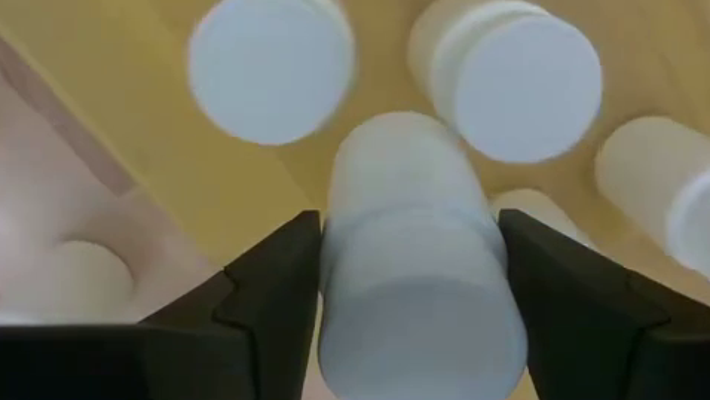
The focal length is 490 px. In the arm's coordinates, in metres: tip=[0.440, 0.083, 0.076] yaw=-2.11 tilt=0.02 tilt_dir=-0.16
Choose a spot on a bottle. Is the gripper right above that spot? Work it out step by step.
Bottle: at (409, 246)
Spot straight below the gripper: (412, 229)
Gap right in the image: about -0.003 m
Gap up in the image: about 0.010 m (measured in the arm's xy plane; from this camera angle, the point appears below the landing spot)
Image right, in the arm's axes = (cos(yaw), sin(yaw)) = (cos(-2.11), sin(-2.11)) = (-0.513, -0.858)
Image up, in the arm's axes = (-sin(yaw), cos(yaw)) = (0.858, -0.513)
Move = gap right * image right + gap up * image up = -0.003 * (-0.513, -0.858) + 0.010 * (0.858, -0.513) = (0.010, -0.003) m
Goal = tip + move = (0.440, 0.083) + (0.010, -0.003) = (0.450, 0.080) m
Distance to move = sqrt(0.010^2 + (-0.003)^2) = 0.010 m
Lined up (within 0.02 m)? 0.010 < 0.02, so yes
